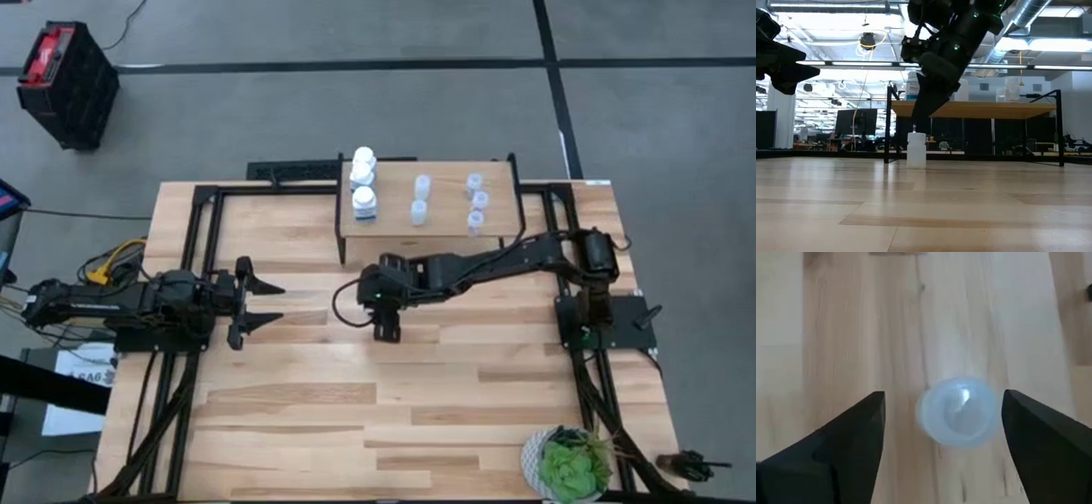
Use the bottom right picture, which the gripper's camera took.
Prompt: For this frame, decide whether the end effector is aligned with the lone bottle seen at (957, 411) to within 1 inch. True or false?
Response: True.

